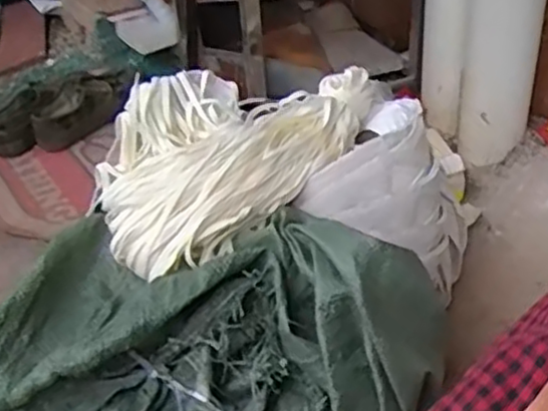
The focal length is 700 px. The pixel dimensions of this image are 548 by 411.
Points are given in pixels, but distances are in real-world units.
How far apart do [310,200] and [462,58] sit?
0.499 metres

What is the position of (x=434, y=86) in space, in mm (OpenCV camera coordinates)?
(274, -204, 1169)

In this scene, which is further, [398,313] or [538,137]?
[538,137]

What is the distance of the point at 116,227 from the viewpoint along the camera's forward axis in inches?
29.49

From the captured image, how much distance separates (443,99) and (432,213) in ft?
1.525

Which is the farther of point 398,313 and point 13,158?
point 13,158

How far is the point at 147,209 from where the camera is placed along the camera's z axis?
73.7 centimetres

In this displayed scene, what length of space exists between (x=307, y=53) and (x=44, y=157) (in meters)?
0.524

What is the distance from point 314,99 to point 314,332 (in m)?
0.326

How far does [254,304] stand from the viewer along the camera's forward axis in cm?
65.3

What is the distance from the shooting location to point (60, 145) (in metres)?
1.359

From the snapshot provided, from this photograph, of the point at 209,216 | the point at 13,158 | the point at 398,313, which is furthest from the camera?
the point at 13,158

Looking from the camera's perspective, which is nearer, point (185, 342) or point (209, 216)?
point (185, 342)

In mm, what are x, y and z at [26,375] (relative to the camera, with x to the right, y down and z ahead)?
(-208, 143, 636)

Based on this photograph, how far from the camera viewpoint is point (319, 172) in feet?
2.492

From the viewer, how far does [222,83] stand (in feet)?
2.797

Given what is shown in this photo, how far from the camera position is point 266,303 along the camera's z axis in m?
0.652

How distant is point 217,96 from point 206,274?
0.267 metres

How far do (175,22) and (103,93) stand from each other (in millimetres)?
236

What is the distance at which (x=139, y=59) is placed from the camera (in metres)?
1.541

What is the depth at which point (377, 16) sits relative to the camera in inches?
58.93

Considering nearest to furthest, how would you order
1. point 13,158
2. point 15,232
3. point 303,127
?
point 303,127 → point 15,232 → point 13,158

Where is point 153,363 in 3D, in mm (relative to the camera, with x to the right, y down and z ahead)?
(-106, 140, 653)
